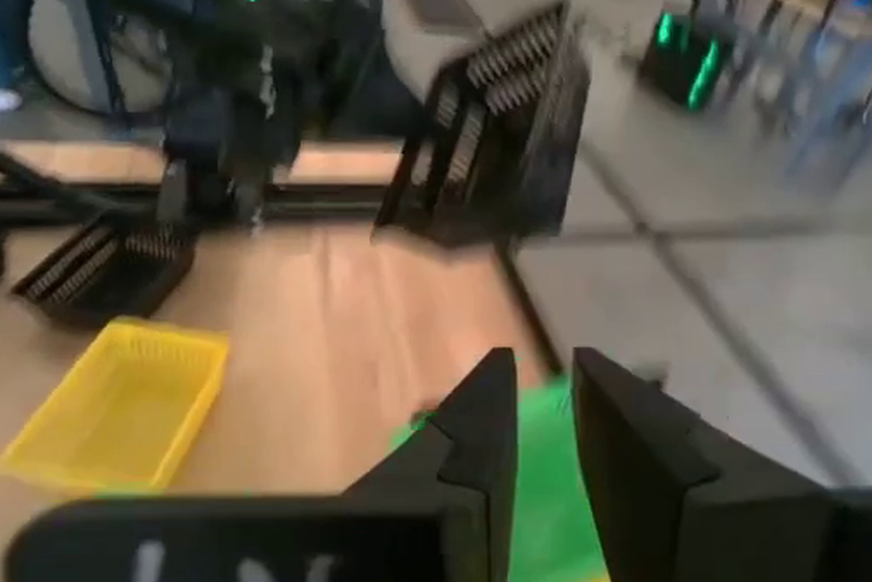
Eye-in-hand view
Operator: Grasp planning: width of the black basket located at column 107, row 277? Answer in a sentence.
Robot: The real width of the black basket located at column 107, row 277 is roughly 0.158 m.
Operator: What's the camera's distance to the black basket located at column 107, row 277? Answer in a sentence.
Robot: The black basket located at column 107, row 277 lies at roughly 0.636 m from the camera.
Operator: What is the depth value of the green basket located at column 553, row 534? Answer in a sentence.
Robot: The camera sees the green basket located at column 553, row 534 at a depth of 0.365 m.
Operator: What's the depth to the yellow basket located at column 107, row 434? Answer in a sentence.
Robot: The camera sees the yellow basket located at column 107, row 434 at a depth of 0.504 m.
Operator: Give the 3D distance separating the yellow basket located at column 107, row 434 and the green basket located at column 553, row 534. Answer in a sentence.
Robot: A string stretched from the yellow basket located at column 107, row 434 to the green basket located at column 553, row 534 would measure 0.413 m.
